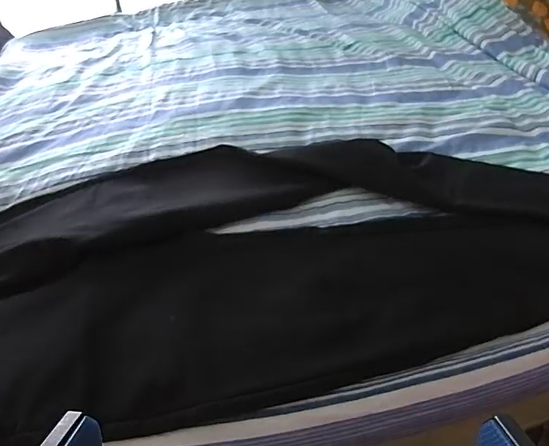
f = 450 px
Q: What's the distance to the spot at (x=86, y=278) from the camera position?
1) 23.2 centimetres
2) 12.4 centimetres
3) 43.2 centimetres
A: 3) 43.2 centimetres
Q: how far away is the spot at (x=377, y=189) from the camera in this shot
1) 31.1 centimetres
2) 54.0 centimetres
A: 2) 54.0 centimetres
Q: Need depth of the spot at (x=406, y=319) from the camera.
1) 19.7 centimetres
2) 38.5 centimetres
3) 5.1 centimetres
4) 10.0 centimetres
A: 2) 38.5 centimetres
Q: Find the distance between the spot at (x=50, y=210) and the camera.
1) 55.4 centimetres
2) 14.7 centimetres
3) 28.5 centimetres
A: 1) 55.4 centimetres
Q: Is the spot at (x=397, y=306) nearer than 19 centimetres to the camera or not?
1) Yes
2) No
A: 2) No
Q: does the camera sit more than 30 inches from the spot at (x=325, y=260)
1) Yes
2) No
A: 2) No
